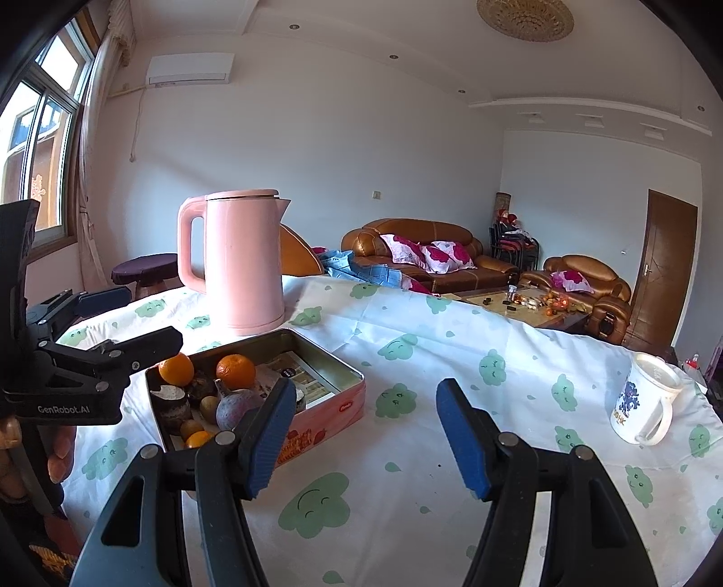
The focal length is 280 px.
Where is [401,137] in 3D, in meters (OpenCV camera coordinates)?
(0.433, -2.031, 2.780)

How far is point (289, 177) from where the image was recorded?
91.52 inches

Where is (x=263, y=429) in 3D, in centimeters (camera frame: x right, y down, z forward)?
(-3.3, 3.9, 8.1)

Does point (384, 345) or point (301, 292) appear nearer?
point (384, 345)

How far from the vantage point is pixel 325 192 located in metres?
2.571

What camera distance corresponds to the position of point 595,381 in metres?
0.302

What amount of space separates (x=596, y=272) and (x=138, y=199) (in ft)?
16.338

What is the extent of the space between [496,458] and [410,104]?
3675 mm

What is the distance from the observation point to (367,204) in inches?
112.67

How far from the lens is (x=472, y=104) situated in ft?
9.967

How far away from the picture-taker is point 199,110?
161.0 cm

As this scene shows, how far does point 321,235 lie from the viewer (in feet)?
8.902

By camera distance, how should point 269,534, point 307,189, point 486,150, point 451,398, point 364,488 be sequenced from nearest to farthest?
1. point 451,398
2. point 269,534
3. point 364,488
4. point 307,189
5. point 486,150

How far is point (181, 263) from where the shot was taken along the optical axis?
0.398 meters

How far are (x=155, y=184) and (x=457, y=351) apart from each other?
254.9 centimetres

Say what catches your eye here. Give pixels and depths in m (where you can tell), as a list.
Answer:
- white printed mug [644,402]
- cloud-print cloth [344,474]: 0.204 m

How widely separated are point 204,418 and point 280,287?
272mm

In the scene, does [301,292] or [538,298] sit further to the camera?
[538,298]
